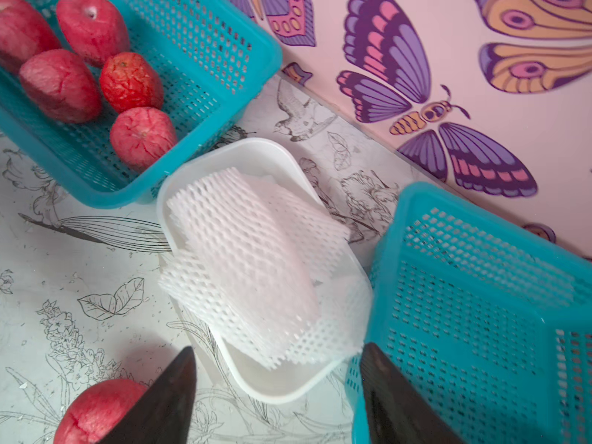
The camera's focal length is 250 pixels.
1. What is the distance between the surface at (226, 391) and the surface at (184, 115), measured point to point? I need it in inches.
Just about 13.2 in.
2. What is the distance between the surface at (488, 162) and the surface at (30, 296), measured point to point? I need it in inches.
Just about 24.1 in.
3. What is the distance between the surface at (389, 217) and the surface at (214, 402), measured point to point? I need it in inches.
Just about 12.6 in.
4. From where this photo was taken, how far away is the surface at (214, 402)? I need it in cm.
26.5 cm or so.
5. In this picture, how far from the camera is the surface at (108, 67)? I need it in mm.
Its depth is about 271 mm.
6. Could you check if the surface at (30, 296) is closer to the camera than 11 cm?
no
